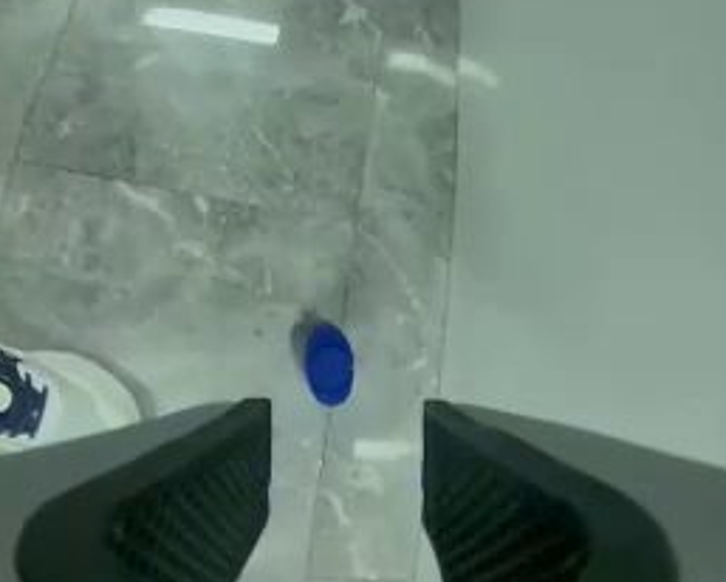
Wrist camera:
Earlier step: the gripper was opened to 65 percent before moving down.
Point (651,91) or the cap at (329,365): which one is nearer the camera?
point (651,91)
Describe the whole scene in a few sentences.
Two dark gripper fingers with textured inner pads reach in from the bottom of the view, open above a small blue object on a grey marbled tile floor. Part of a white and blue shoe shows at the left edge, and a plain pale surface fills the right side. Bright reflections of lights show on the shiny tiles.
what is distance between point (490,289) and the cap at (329,365)
Use centimeters.
16.1
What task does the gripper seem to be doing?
Picking something up off the floor
With point (490,289) as zero, what's the depth of point (374,74) (centimeters)?
7.2
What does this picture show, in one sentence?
An open gripper is held over a small blue object on a grey marbled floor, with part of a shoe at the left.
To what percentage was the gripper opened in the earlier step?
The gripper was opened to 65 percent.
